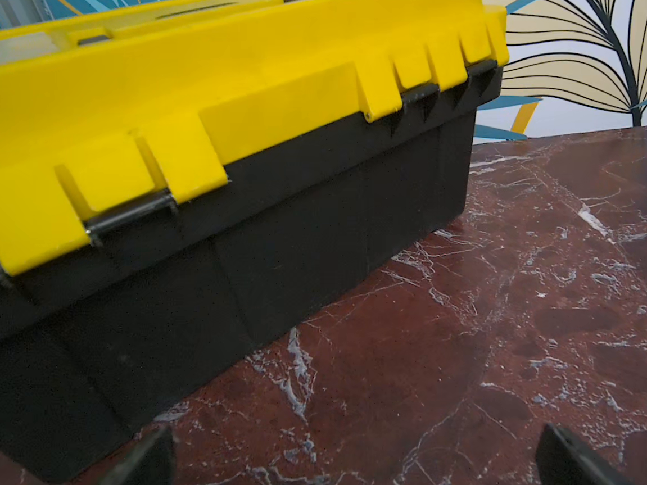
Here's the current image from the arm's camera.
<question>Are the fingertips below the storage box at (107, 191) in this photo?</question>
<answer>yes</answer>
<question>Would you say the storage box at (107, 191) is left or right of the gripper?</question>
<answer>left</answer>
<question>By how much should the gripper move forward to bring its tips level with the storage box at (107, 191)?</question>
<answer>2.6 in</answer>
